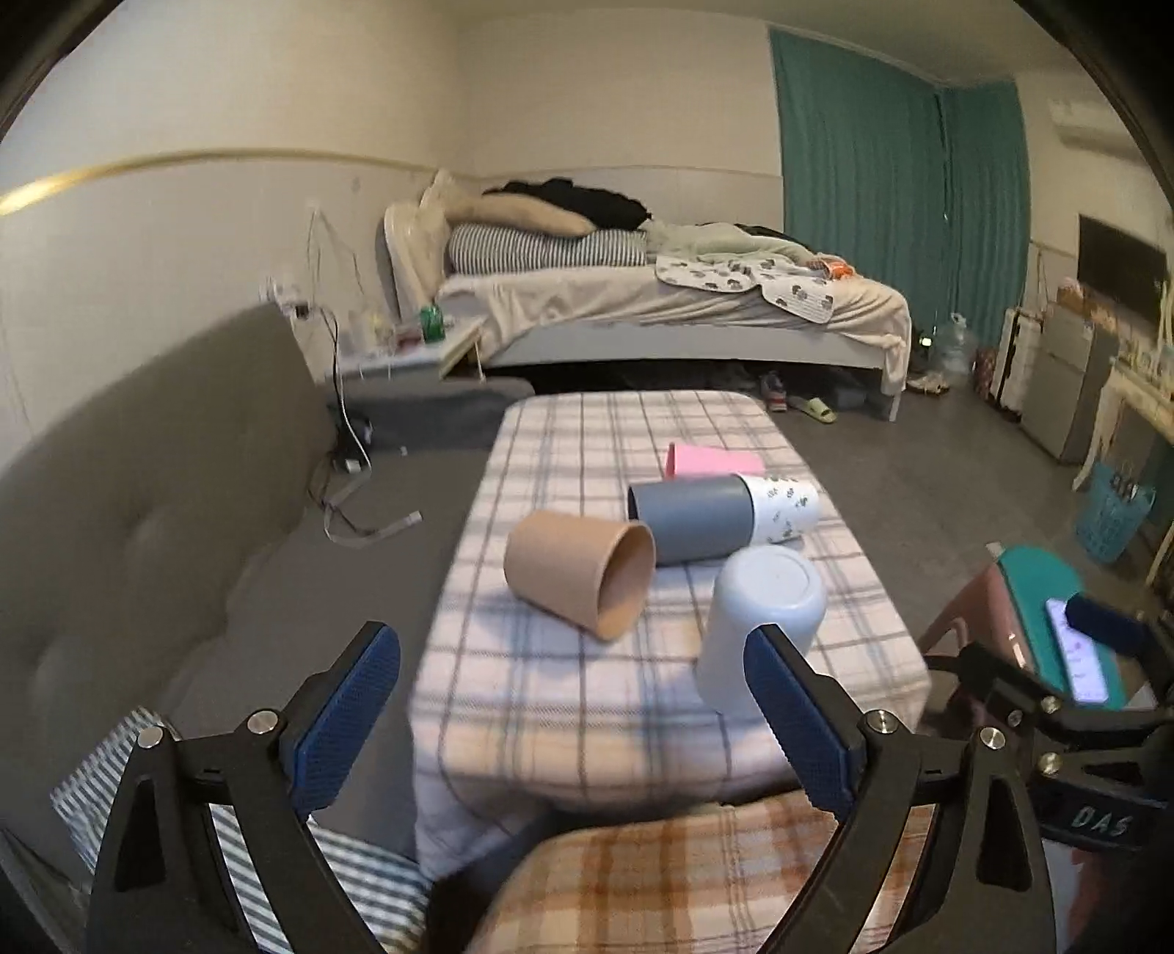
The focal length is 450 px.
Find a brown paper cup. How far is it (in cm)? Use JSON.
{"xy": [580, 568], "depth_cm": 29.4}
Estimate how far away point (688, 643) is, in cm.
32.1
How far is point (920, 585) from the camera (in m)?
0.933
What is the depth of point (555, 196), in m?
1.617
